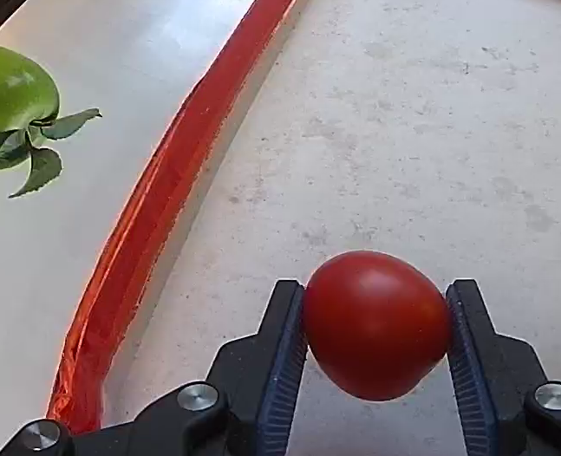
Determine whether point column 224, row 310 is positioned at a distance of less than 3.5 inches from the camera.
no
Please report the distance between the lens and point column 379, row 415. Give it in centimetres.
It's 14.4 centimetres away.
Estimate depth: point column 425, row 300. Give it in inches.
The depth is 4.2 inches.
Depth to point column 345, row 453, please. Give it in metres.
Point column 345, row 453 sits about 0.139 metres away.
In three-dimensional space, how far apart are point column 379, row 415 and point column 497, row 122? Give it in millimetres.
Looks like 122 millimetres.
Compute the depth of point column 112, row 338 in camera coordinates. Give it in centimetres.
Looks like 14.1 centimetres.
